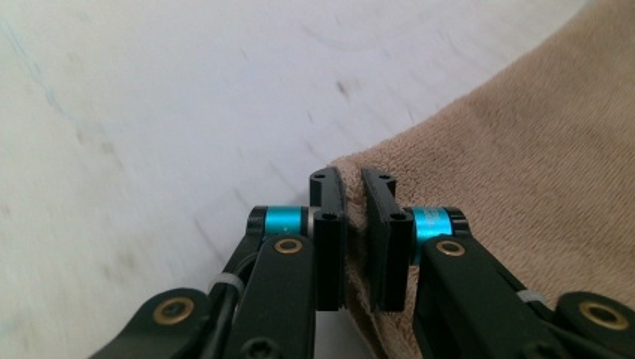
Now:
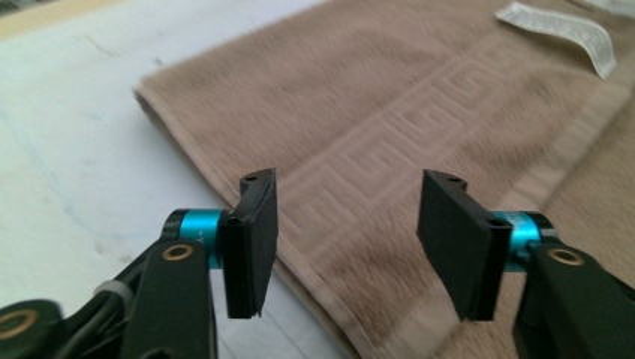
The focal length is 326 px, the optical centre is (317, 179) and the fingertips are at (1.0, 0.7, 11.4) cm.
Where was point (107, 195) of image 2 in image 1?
[91, 89]
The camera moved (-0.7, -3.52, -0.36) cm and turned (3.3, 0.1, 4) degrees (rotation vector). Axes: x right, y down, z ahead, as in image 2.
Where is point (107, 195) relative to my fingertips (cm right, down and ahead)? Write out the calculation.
Match in image 1: (91, 89)
Lens distortion: small
With the camera's turn undone = (91, 89) rotated by (-3.3, -0.1, -4) degrees = (88, 125)
Parallax in y = 125 - 195 = -70 px
Pixels from centre = 125 - 179 = -54 px
Depth = (focal length * move down - pixels from centre * move ahead) / parallax = (326 * (-3.52) - (-54) * (-0.36)) / (-70) = (-1147.52 - 19.44) / (-70) = -1166.96 / (-70) = 16.7 cm
Right of the camera = (x - centre x) * depth / focal length = (107 - 317) * 16.7 / 326 = -10.8 cm
Down from the camera = (y - centre y) * depth / focal length = (195 - 179) * 16.7 / 326 = 0.8 cm
From the fingertips = (right, down, depth) - fingertips = (-10.8, 0.8, 16.7) - (1.0, 0.7, 11.4) = (-11.8, 0.1, 5.3) cm
Between the fingers? no
